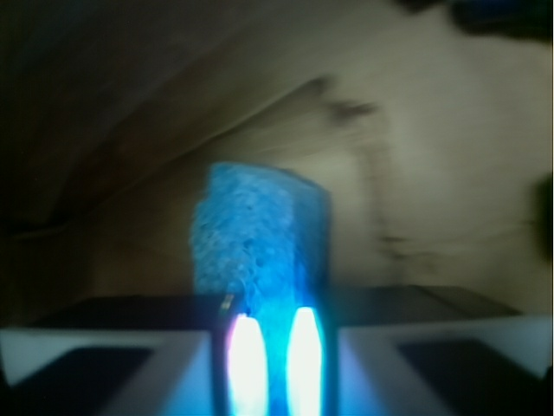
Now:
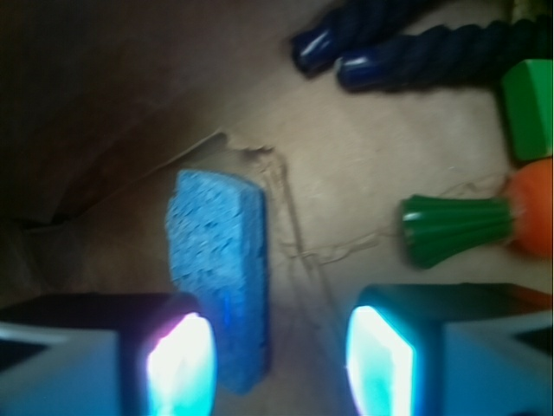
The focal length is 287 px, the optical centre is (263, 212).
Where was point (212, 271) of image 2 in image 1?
moved
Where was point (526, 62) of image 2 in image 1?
out of view
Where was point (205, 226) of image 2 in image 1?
moved
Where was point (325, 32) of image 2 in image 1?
out of view
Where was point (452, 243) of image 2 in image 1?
out of view
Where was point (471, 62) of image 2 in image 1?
out of view
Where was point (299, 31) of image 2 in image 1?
out of view
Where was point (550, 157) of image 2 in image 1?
out of view
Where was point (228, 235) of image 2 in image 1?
moved
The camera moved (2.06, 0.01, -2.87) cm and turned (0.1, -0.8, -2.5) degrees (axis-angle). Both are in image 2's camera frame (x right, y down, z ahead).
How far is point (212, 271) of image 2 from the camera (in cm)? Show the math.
Same point in image 1: it moved, so can't triangulate
Depth ~ 8.6 cm
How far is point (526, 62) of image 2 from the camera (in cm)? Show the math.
Same point in image 1: out of view, so can't triangulate
Depth ~ 7.3 cm
